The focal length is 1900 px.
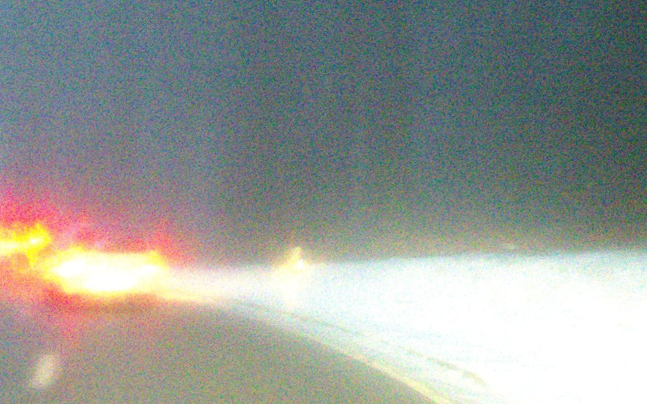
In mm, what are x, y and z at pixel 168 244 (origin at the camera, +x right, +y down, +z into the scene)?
(-2426, 669, 29796)

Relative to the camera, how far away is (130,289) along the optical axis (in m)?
29.4

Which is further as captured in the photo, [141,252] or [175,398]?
[141,252]

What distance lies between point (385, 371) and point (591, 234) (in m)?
10.6

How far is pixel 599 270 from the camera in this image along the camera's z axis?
23.3 meters

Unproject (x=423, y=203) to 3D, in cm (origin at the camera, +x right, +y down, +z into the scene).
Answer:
(241, 2, 4579)

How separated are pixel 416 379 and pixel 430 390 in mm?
914

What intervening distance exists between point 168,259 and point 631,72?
303 inches

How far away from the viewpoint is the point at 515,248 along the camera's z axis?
3120 cm

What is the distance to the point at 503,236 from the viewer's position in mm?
31596

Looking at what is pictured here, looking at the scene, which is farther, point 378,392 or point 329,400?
point 378,392

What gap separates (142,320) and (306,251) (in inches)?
112

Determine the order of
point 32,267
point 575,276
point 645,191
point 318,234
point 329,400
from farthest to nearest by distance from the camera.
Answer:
point 32,267 → point 318,234 → point 645,191 → point 575,276 → point 329,400

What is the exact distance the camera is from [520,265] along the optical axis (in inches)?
1050

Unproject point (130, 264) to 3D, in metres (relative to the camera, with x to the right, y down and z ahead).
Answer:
(-2.98, 0.97, 29.45)

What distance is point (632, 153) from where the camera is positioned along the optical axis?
92.3 feet

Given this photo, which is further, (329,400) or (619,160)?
(619,160)

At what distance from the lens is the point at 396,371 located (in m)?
17.9

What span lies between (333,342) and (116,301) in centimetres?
744

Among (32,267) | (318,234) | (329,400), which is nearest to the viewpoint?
(329,400)

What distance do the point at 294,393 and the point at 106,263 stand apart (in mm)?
14635

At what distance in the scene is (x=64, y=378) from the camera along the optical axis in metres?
17.0

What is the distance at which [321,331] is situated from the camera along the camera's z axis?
2399 centimetres
